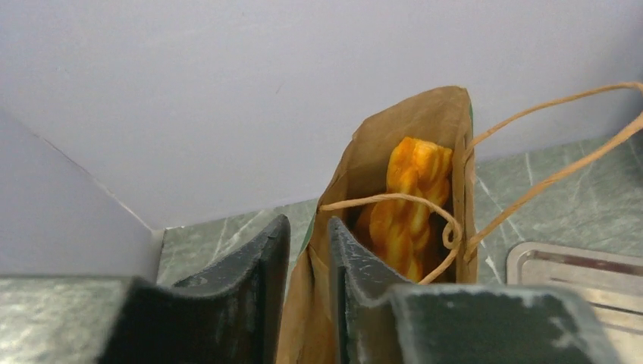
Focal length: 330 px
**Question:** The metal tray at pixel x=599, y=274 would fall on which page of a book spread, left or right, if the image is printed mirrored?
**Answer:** left

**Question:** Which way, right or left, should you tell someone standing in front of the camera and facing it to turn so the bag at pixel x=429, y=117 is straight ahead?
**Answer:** left

